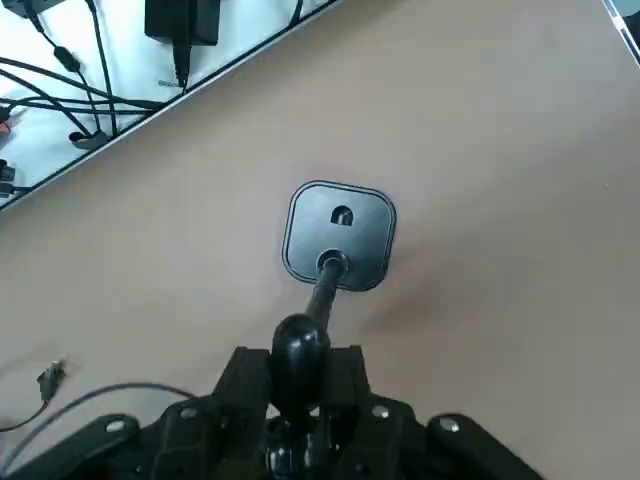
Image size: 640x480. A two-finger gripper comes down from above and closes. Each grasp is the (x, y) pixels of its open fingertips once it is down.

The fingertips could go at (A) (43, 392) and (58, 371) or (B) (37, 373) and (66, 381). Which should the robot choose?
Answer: B

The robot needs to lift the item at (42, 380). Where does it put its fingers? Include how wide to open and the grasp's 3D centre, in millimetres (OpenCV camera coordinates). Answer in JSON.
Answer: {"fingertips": [[35, 389], [64, 370]], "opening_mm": 46, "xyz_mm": [-350, 175, 492]}

